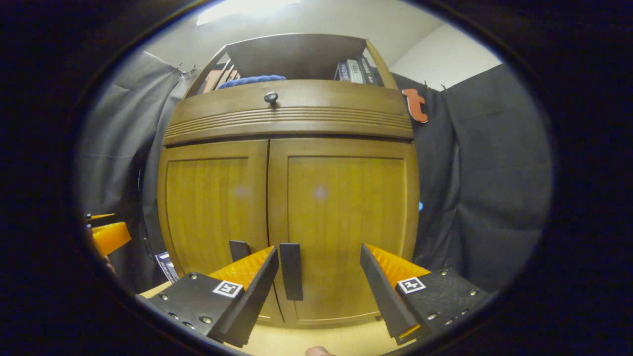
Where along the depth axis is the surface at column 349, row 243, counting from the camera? 24.4 cm.
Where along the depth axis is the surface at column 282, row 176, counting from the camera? 24.2 cm.
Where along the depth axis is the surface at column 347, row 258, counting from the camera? 24.3 cm.
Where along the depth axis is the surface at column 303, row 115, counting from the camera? 25.1 cm.
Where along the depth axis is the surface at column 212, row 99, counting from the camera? 24.1 cm.
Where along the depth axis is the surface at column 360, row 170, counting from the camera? 25.3 cm.
